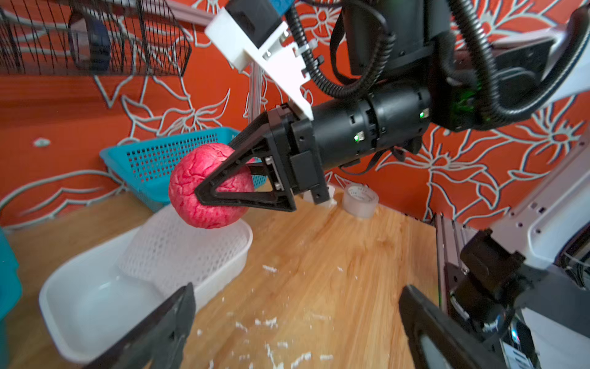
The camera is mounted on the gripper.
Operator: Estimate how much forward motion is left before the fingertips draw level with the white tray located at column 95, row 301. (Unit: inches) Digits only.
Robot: 4.9
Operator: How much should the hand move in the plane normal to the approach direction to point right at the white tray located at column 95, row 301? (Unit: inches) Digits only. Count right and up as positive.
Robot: -11.4, -7.5
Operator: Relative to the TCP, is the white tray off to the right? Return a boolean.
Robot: False
